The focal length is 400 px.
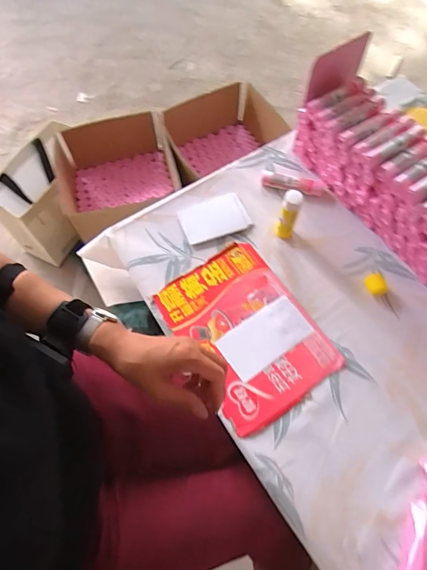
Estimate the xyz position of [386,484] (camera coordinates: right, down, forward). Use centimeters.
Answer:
(23.8, 27.5, 54.4)

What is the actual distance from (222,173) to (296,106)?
3.463ft

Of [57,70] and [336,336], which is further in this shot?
[57,70]

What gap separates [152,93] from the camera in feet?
5.815

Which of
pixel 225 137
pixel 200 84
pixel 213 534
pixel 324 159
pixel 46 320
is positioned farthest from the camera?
pixel 200 84

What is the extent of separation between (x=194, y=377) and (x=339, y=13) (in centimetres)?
207.5

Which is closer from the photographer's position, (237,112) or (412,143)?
(412,143)

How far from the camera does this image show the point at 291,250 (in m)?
0.724

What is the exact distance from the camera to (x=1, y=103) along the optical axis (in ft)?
5.631

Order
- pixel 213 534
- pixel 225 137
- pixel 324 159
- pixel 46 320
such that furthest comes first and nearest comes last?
pixel 225 137
pixel 324 159
pixel 213 534
pixel 46 320

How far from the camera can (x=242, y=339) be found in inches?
25.35

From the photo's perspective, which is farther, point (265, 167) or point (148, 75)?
point (148, 75)

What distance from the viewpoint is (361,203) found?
0.714 metres

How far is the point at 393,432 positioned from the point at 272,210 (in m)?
0.431

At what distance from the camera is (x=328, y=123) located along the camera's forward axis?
67.7 centimetres

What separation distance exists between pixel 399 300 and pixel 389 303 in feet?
0.061

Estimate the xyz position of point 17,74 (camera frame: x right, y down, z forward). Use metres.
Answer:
(-0.879, -0.945, 1.777)

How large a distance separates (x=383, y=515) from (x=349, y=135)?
1.890ft

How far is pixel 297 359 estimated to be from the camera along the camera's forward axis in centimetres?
63.1

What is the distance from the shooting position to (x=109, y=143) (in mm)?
1176

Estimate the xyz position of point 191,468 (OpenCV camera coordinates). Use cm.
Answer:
(-3.2, 26.9, 57.9)

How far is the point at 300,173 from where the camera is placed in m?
0.814

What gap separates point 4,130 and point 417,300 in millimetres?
1722
